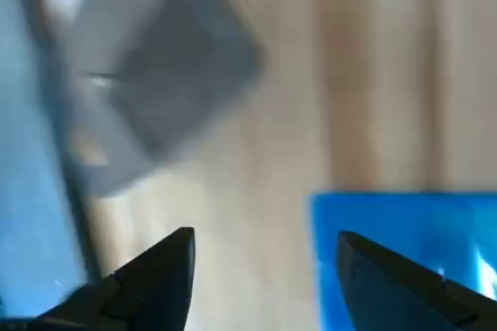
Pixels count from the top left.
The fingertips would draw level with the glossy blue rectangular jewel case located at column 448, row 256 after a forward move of 14.3 cm.
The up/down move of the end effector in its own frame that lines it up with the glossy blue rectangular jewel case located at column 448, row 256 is 8.7 cm down.
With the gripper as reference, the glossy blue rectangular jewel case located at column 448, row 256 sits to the right.
